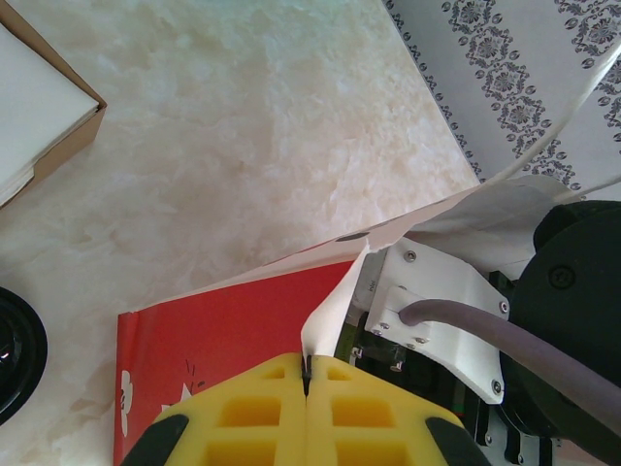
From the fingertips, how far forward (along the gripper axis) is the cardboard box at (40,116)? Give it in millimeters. I'd say 176 mm.
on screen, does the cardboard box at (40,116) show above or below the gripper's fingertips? In the camera image, the cardboard box at (40,116) is above the gripper's fingertips.
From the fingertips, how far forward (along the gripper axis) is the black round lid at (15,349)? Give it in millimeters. I'd say 102 mm.
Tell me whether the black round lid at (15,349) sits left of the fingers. yep
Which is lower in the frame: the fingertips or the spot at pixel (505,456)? In the frame, the spot at pixel (505,456) appears lower than the fingertips.
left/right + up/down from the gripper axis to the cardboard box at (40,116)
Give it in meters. It's 0.168 m left and 0.035 m up.
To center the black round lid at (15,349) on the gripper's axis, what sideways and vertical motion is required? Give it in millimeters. It's 174 mm left and 88 mm down.
